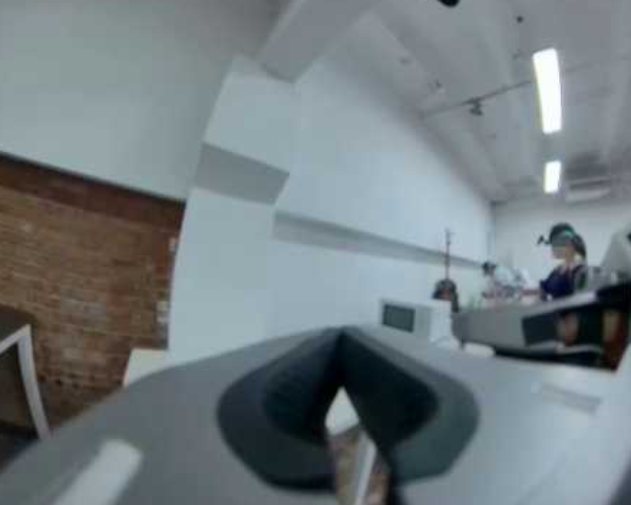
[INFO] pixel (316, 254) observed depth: 1.439m
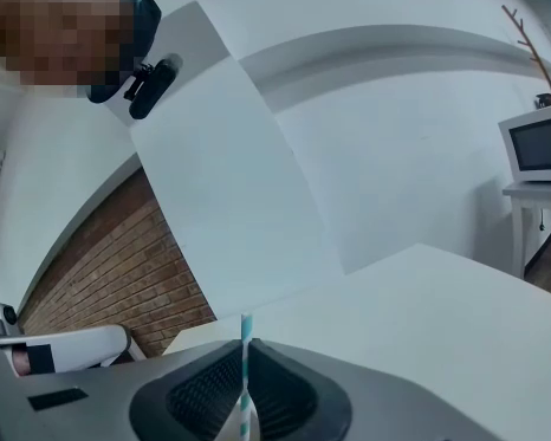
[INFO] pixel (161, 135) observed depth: 0.452m
